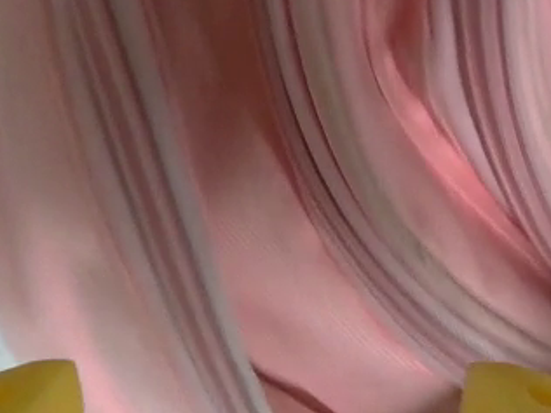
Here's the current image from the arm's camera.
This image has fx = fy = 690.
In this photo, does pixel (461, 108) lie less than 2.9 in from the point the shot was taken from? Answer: no
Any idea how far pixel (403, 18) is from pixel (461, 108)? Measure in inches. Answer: 0.7 in
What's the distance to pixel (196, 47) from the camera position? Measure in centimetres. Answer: 11.4 cm
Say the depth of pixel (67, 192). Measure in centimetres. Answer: 12.5 cm
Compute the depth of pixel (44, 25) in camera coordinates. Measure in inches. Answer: 4.6 in
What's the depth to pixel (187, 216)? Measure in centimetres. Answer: 11.7 cm
